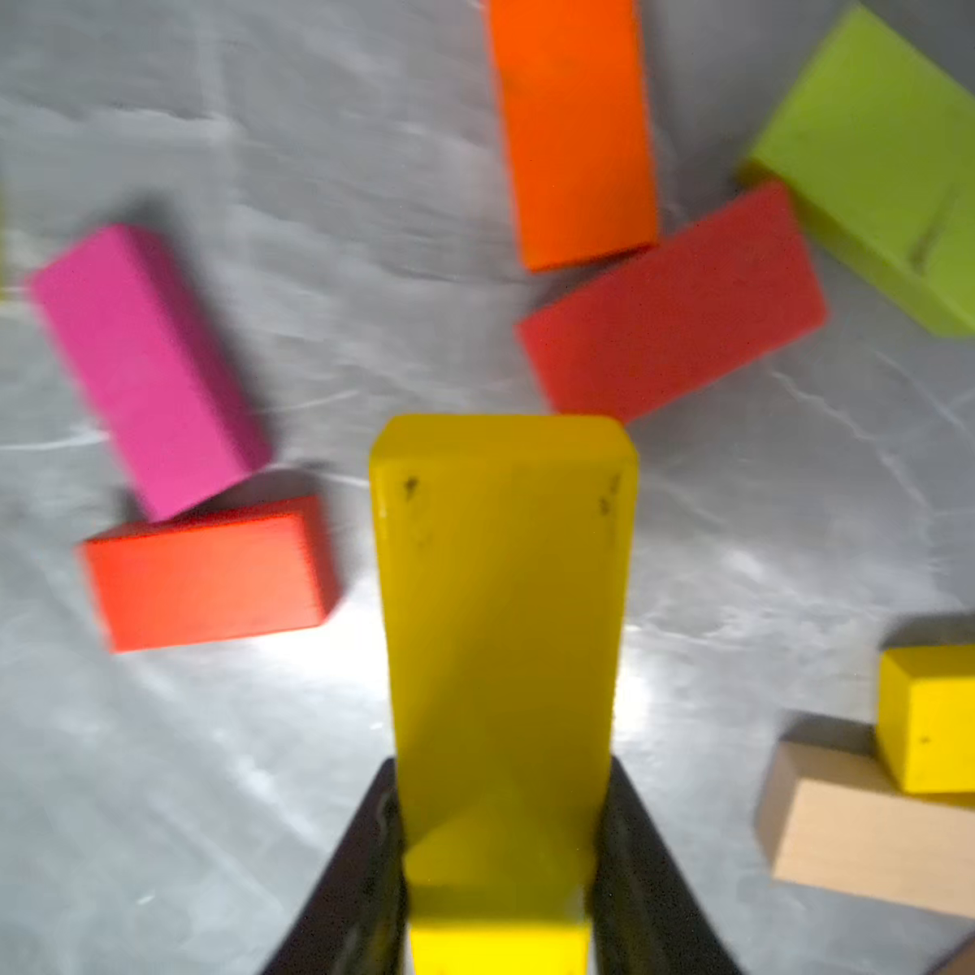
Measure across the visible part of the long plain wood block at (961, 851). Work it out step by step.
True size: about 3.1 cm
Endpoints: (949, 913), (972, 796)
Apparent size = sqrt((972 - 949)^2 + (913 - 796)^2) = 119 px
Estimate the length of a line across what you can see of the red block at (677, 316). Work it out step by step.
True size: about 2.9 cm
Endpoints: (645, 253), (710, 382)
Apparent size = sqrt((710 - 645)^2 + (382 - 253)^2) = 144 px
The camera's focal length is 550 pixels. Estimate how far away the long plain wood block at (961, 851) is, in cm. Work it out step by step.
Distance from the camera = focal length * true size / apparent size = 550 * 3.1 / 119 = 14.3 cm
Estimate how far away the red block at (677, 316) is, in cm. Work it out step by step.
Distance from the camera = focal length * true size / apparent size = 550 * 2.9 / 144 = 11.1 cm
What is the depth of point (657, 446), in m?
0.137
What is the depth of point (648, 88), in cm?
12.1
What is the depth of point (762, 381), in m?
0.132
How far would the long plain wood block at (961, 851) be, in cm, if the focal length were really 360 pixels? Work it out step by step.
Distance from the camera = focal length * true size / apparent size = 360 * 3.1 / 119 = 9.4 cm
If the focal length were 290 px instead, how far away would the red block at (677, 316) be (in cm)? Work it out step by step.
Distance from the camera = focal length * true size / apparent size = 290 * 2.9 / 144 = 5.8 cm
